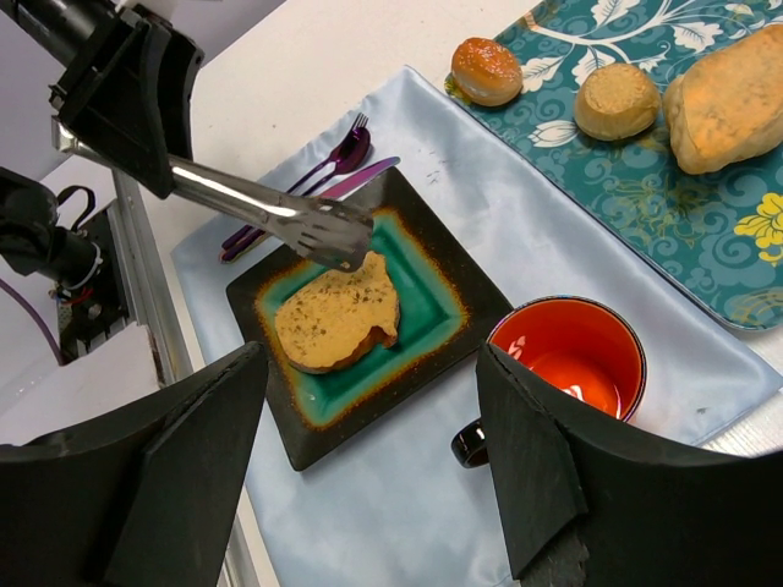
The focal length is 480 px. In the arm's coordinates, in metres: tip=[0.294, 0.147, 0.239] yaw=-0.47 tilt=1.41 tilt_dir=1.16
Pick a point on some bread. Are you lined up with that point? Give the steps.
Bread: at (724, 104)
Spot straight below the gripper: (476, 454)
Offset right in the image ≈ 0.189 m
Offset up in the image ≈ 0.219 m
Image right, in the arm's axes = (cos(yaw), sin(yaw)) = (cos(-0.47), sin(-0.47)) = (0.892, -0.453)
Image up, in the arm's axes = (-sin(yaw), cos(yaw)) = (0.453, 0.892)
Move = offset right × image right + offset up × image up = 0.189 × (0.892, -0.453) + 0.219 × (0.453, 0.892) = (0.268, 0.110) m
New position = tip + move = (0.294, 0.147) + (0.268, 0.110) = (0.562, 0.257) m
Distance to move = √(0.268² + 0.110²) = 0.290 m
Lined up (within 0.02 m)? 0.290 ≥ 0.02, so no
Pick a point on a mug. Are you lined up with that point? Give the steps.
Mug: at (571, 341)
Spot straight below the gripper: (476, 454)
Offset right in the image ≈ 0.063 m
Offset up in the image ≈ 0.072 m
Image right, in the arm's axes = (cos(yaw), sin(yaw)) = (cos(-0.47), sin(-0.47)) = (0.892, -0.453)
Image up, in the arm's axes = (-sin(yaw), cos(yaw)) = (0.453, 0.892)
Move = offset right × image right + offset up × image up = 0.063 × (0.892, -0.453) + 0.072 × (0.453, 0.892) = (0.089, 0.036) m
New position = tip + move = (0.294, 0.147) + (0.089, 0.036) = (0.383, 0.183) m
Distance to move = √(0.089² + 0.036²) = 0.096 m
Lined up (within 0.02 m)? 0.096 ≥ 0.02, so no
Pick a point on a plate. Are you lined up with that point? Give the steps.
Plate: at (453, 306)
Spot straight below the gripper: (476, 454)
Offset right in the image ≈ -0.019 m
Offset up in the image ≈ 0.126 m
Image right, in the arm's axes = (cos(yaw), sin(yaw)) = (cos(-0.47), sin(-0.47)) = (0.892, -0.453)
Image up, in the arm's axes = (-sin(yaw), cos(yaw)) = (0.453, 0.892)
Move = offset right × image right + offset up × image up = -0.019 × (0.892, -0.453) + 0.126 × (0.453, 0.892) = (0.040, 0.121) m
New position = tip + move = (0.294, 0.147) + (0.040, 0.121) = (0.334, 0.268) m
Distance to move = √(0.040² + 0.121²) = 0.127 m
Lined up (within 0.02 m)? 0.127 ≥ 0.02, so no
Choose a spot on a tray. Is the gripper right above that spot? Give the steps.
Tray: at (707, 229)
Spot straight below the gripper: (476, 454)
Offset right in the image ≈ 0.171 m
Offset up in the image ≈ 0.159 m
Image right, in the arm's axes = (cos(yaw), sin(yaw)) = (cos(-0.47), sin(-0.47)) = (0.892, -0.453)
Image up, in the arm's axes = (-sin(yaw), cos(yaw)) = (0.453, 0.892)
Move = offset right × image right + offset up × image up = 0.171 × (0.892, -0.453) + 0.159 × (0.453, 0.892) = (0.225, 0.064) m
New position = tip + move = (0.294, 0.147) + (0.225, 0.064) = (0.519, 0.211) m
Distance to move = √(0.225² + 0.064²) = 0.234 m
Lined up (within 0.02 m)? 0.234 ≥ 0.02, so no
